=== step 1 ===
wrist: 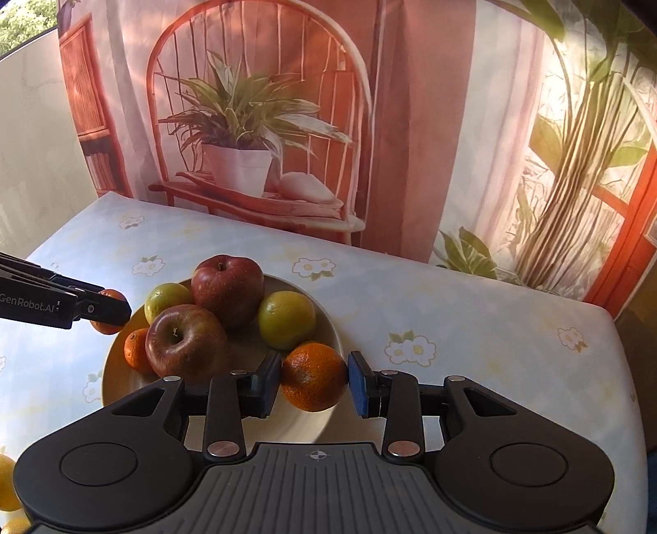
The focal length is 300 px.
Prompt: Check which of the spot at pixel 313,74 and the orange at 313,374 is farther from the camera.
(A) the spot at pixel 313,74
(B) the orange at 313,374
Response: A

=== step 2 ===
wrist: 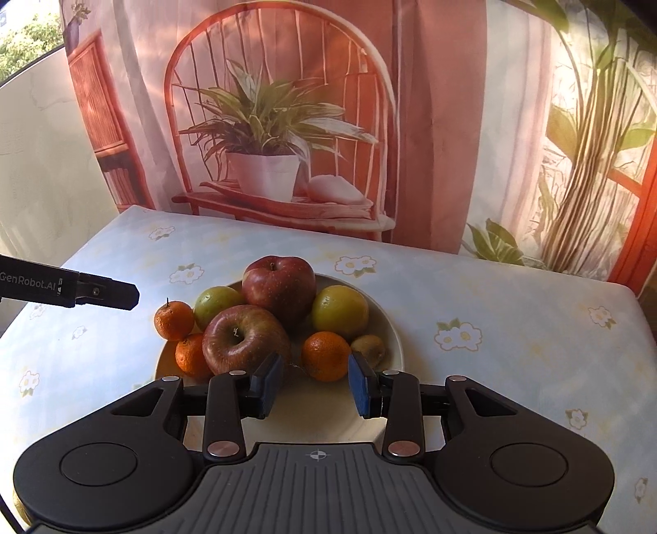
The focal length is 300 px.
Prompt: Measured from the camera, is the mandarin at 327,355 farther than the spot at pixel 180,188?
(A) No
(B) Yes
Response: A

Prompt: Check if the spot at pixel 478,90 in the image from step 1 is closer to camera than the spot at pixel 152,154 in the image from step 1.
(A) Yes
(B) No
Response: A

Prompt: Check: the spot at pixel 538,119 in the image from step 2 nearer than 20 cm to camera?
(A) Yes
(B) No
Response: B

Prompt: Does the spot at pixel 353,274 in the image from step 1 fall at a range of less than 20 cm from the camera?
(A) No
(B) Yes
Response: A

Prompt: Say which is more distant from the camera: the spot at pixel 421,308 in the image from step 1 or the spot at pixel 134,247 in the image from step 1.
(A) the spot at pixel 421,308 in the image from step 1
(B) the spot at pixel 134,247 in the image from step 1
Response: B

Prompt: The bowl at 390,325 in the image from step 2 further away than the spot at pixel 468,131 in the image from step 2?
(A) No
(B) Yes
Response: A

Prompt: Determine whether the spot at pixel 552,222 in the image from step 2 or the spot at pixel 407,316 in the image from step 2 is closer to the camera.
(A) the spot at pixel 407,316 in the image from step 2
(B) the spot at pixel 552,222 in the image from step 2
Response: A

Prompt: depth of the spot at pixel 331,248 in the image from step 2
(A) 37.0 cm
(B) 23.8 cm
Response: A

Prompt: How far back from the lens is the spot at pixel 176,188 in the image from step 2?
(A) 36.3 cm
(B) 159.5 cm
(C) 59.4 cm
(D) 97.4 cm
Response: C

